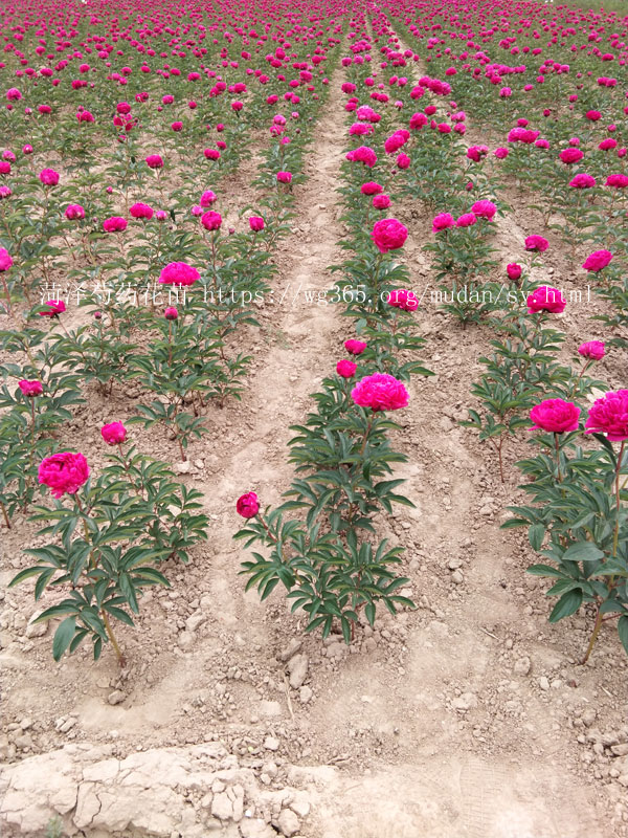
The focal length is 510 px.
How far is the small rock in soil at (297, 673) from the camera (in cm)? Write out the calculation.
Edges: (297, 654), (297, 689)
Physical size ≈ 17.3 cm
Size in the image = 689 - 654 = 35 px
Distance = focal length * physical size / size in the image = 510 * 17.3 / 35 = 252.1 cm
